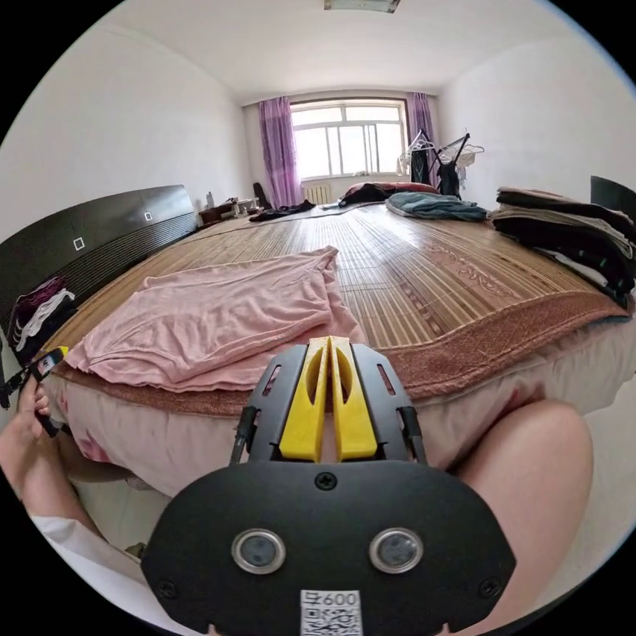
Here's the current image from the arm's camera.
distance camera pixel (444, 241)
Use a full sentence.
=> Pixel (444, 241) sits 401 millimetres from the camera.
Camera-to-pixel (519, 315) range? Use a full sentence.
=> Pixel (519, 315) sits 159 millimetres from the camera.
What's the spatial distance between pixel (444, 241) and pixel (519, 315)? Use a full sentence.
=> The estimated distance from pixel (519, 315) to pixel (444, 241) is 301 millimetres.
